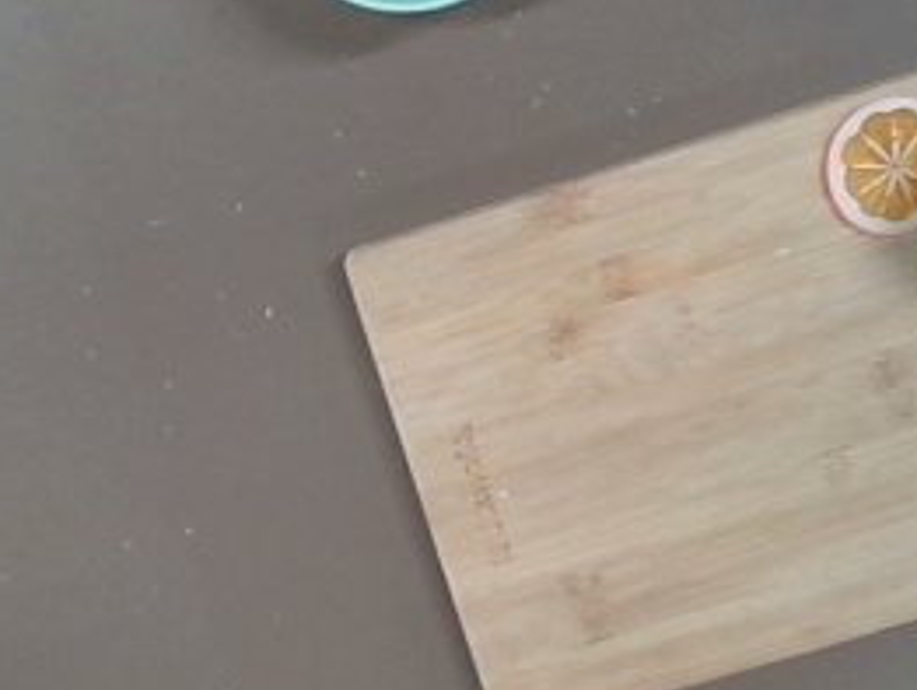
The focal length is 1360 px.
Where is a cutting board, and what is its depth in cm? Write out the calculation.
Location: (771, 387)
Endpoints: (714, 133), (871, 635)
Apparent size = sqrt((871 - 714)^2 + (635 - 133)^2) = 526 px
Real size ≈ 24.1 cm
Depth = focal length * real size / apparent size = 1360 * 24.1 / 526 = 62.3 cm
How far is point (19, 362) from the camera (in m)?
0.609
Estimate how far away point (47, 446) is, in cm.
61.7
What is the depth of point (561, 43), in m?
0.577
